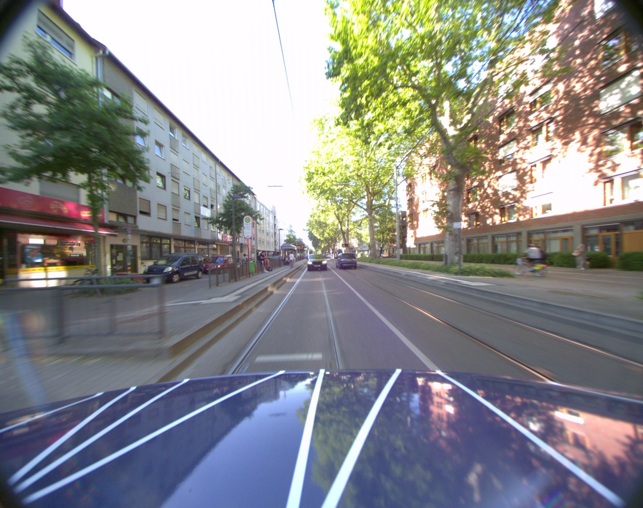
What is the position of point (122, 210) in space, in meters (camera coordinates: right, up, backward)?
(-14.11, 3.21, -15.88)

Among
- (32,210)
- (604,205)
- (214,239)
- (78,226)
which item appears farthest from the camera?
(214,239)

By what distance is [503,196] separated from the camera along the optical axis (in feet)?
75.6

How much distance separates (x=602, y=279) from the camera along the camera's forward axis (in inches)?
441

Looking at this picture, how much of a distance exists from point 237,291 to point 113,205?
13228 mm

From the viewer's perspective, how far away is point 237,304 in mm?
6431

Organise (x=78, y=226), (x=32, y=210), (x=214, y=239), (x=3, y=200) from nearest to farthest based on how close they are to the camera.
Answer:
(x=3, y=200), (x=32, y=210), (x=78, y=226), (x=214, y=239)

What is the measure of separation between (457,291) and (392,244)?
6790 centimetres

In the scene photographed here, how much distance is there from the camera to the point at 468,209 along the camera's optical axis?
28252mm

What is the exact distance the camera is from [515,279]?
11407 mm

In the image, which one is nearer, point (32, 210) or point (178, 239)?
point (32, 210)

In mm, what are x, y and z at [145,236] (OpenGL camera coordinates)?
(-14252, 1607, -18164)

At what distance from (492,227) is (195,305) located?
28965 millimetres

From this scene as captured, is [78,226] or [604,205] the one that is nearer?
[78,226]

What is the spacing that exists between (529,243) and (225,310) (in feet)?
85.2

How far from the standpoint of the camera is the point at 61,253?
12152 mm

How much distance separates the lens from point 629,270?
1253 centimetres

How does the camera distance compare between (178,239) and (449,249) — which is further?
(178,239)

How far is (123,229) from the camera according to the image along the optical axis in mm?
14308

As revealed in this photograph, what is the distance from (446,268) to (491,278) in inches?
93.5

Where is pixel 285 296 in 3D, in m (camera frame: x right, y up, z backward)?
(-1.55, -1.66, -9.30)

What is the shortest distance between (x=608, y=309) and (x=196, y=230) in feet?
96.3

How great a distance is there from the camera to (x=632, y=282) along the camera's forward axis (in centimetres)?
994
